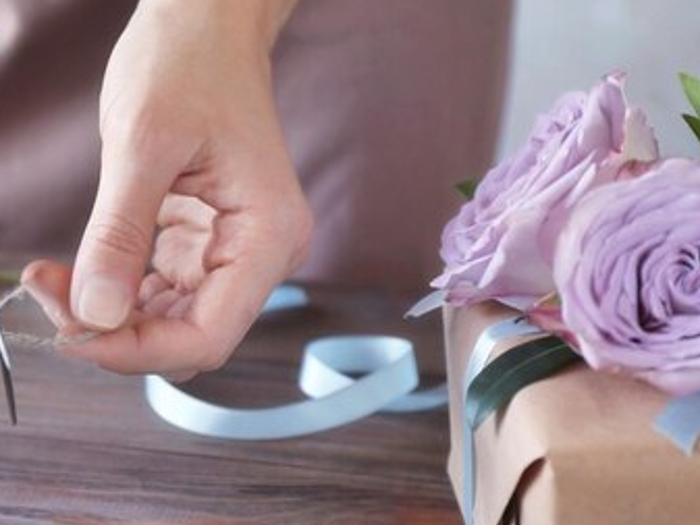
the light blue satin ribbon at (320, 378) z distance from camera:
34.0 in.
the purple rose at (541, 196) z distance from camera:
27.7 in.
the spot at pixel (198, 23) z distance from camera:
31.6 in.
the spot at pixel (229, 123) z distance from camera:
30.8 in.
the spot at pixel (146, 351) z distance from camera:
30.7 in.
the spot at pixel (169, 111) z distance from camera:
30.4 in.
